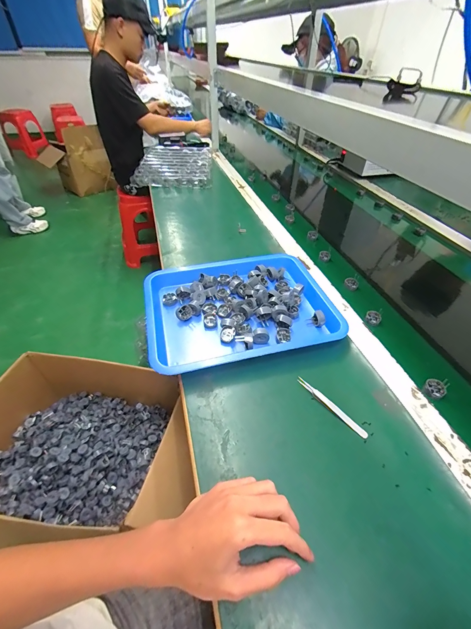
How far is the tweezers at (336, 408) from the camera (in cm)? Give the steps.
Edge pixels: (297, 378), (367, 437)
True size across the view ≈ 12.9 cm
Size in the image = √((367 − 297)² + (437 − 378)²) = 92 px
Focal length ≈ 280 px
Depth = focal length × true size ÷ size in the image = 280 × 12.9 ÷ 92 = 39.3 cm
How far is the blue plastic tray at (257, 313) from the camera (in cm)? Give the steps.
Edge pixels: (147, 354), (346, 322)
True size across the view ≈ 37.8 cm
Size in the image = √((346 − 147)² + (354 − 322)²) = 202 px
Depth = focal length × true size ÷ size in the image = 280 × 37.8 ÷ 202 = 52.4 cm
